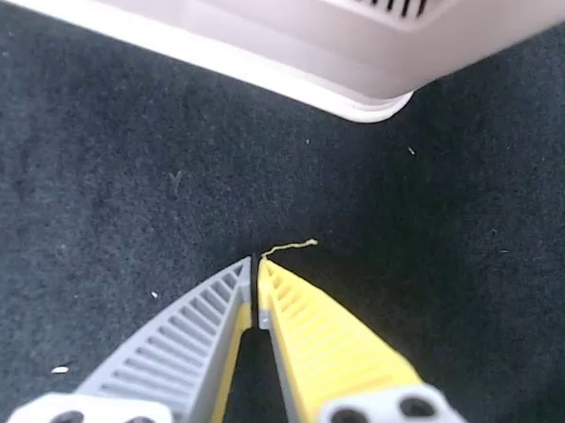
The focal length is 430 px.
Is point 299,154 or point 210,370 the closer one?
point 210,370

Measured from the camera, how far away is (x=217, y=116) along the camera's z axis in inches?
5.08

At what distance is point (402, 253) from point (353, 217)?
0.02 metres

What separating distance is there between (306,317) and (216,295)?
0.02 metres

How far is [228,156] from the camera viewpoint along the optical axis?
0.13 metres

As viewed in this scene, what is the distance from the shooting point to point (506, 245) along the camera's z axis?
15.2 centimetres

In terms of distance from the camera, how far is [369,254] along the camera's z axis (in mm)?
141

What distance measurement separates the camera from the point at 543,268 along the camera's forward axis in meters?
0.15

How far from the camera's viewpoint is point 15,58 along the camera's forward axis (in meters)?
0.12

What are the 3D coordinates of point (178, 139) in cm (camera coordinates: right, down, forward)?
(-3.1, -2.1, 12.7)

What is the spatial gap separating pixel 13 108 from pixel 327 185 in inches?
3.62

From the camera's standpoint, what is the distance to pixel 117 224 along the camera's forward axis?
12.3 cm

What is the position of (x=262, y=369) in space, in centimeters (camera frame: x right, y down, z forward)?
(-0.6, 4.8, 13.3)

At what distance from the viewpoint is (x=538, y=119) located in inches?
6.05

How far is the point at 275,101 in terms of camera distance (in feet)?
0.43

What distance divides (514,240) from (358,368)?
96 mm

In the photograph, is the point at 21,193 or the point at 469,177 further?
the point at 469,177

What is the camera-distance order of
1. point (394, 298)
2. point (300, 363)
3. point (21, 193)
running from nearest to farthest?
point (300, 363)
point (21, 193)
point (394, 298)

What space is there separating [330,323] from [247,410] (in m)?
0.05

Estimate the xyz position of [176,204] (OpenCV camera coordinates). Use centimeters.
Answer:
(-3.1, -0.2, 12.7)

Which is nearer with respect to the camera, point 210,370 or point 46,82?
point 210,370

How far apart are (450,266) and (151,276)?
0.10 metres

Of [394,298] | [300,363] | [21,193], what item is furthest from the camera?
[394,298]
